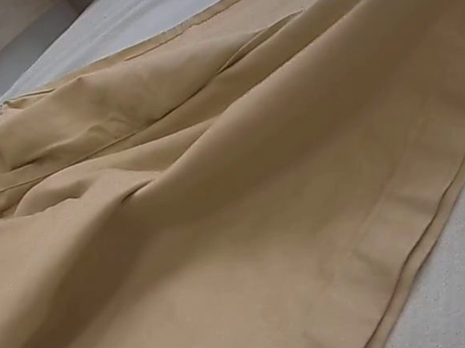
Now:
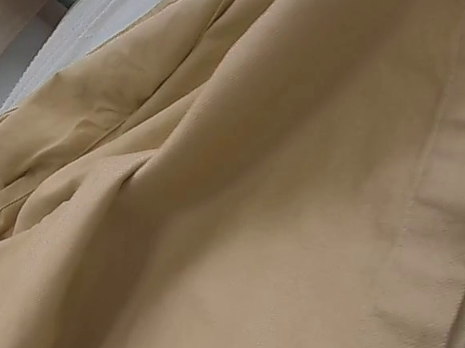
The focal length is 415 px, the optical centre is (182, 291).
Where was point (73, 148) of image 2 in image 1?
[82, 148]
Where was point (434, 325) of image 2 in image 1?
out of view
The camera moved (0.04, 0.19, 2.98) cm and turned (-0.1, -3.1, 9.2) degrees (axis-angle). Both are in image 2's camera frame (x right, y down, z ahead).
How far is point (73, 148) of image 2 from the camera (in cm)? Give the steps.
Match in image 1: (82, 148)
Lens distortion: too large to triangulate
Depth by eye: about 25.2 cm
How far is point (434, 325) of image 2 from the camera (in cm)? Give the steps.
Match in image 1: out of view, so can't triangulate
Depth by eye: about 7.7 cm
